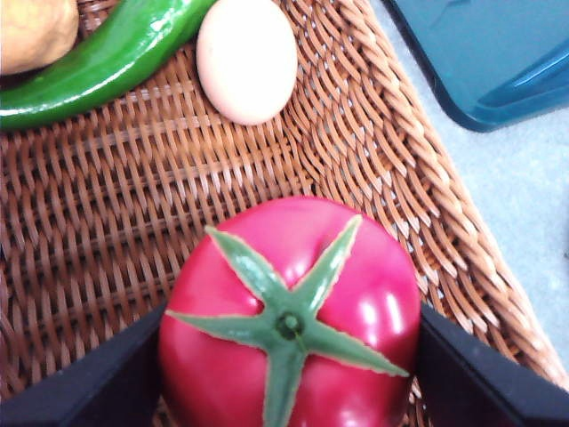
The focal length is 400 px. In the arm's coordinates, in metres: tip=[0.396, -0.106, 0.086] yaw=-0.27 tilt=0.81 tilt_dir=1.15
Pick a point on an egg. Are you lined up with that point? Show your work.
Egg: at (247, 58)
Going straight down, the gripper lands at: (294, 311)
Error right in the image: about -0.019 m
Error up in the image: about 0.102 m
Image right, in the arm's axes = (cos(yaw), sin(yaw)) = (cos(-0.27), sin(-0.27)) = (0.964, -0.267)
Image up, in the arm's axes = (-sin(yaw), cos(yaw)) = (0.267, 0.964)
Move = error right * image right + error up * image up = -0.019 * (0.964, -0.267) + 0.102 * (0.267, 0.964) = (0.009, 0.103) m
New position = tip + move = (0.396, -0.106) + (0.009, 0.103) = (0.405, -0.003) m
Distance to move = sqrt(0.009^2 + 0.103^2) = 0.103 m
Lined up (within 0.02 m)? 0.103 >= 0.02, so no
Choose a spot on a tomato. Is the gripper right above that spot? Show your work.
Tomato: at (293, 311)
Going straight down, the gripper lands at: (294, 311)
Error right in the image: about -0.007 m
Error up in the image: about -0.008 m
Image right, in the arm's axes = (cos(yaw), sin(yaw)) = (cos(-0.27), sin(-0.27)) = (0.964, -0.267)
Image up, in the arm's axes = (-sin(yaw), cos(yaw)) = (0.267, 0.964)
Move = error right * image right + error up * image up = -0.007 * (0.964, -0.267) + (-0.008) * (0.267, 0.964) = (-0.009, -0.006) m
New position = tip + move = (0.396, -0.106) + (-0.009, -0.006) = (0.387, -0.112) m
Distance to move = sqrt((-0.009)^2 + (-0.006)^2) = 0.011 m
Lined up (within 0.02 m)? 0.011 < 0.02, so yes
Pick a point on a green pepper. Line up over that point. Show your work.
Green pepper: at (99, 62)
Going straight down, the gripper lands at: (294, 311)
Error right in the image: about -0.079 m
Error up in the image: about 0.103 m
Image right, in the arm's axes = (cos(yaw), sin(yaw)) = (cos(-0.27), sin(-0.27)) = (0.964, -0.267)
Image up, in the arm's axes = (-sin(yaw), cos(yaw)) = (0.267, 0.964)
Move = error right * image right + error up * image up = -0.079 * (0.964, -0.267) + 0.103 * (0.267, 0.964) = (-0.049, 0.120) m
New position = tip + move = (0.396, -0.106) + (-0.049, 0.120) = (0.347, 0.014) m
Distance to move = sqrt((-0.049)^2 + 0.120^2) = 0.130 m
Already lined up (within 0.02 m)? 0.130 >= 0.02, so no
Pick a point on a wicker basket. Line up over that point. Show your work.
Wicker basket: at (108, 231)
Going straight down, the gripper lands at: (294, 311)
Error right in the image: about -0.073 m
Error up in the image: about 0.041 m
Image right, in the arm's axes = (cos(yaw), sin(yaw)) = (cos(-0.27), sin(-0.27)) = (0.964, -0.267)
Image up, in the arm's axes = (-sin(yaw), cos(yaw)) = (0.267, 0.964)
Move = error right * image right + error up * image up = -0.073 * (0.964, -0.267) + 0.041 * (0.267, 0.964) = (-0.059, 0.059) m
New position = tip + move = (0.396, -0.106) + (-0.059, 0.059) = (0.337, -0.047) m
Distance to move = sqrt((-0.059)^2 + 0.059^2) = 0.083 m
Already lined up (within 0.02 m)? 0.083 >= 0.02, so no
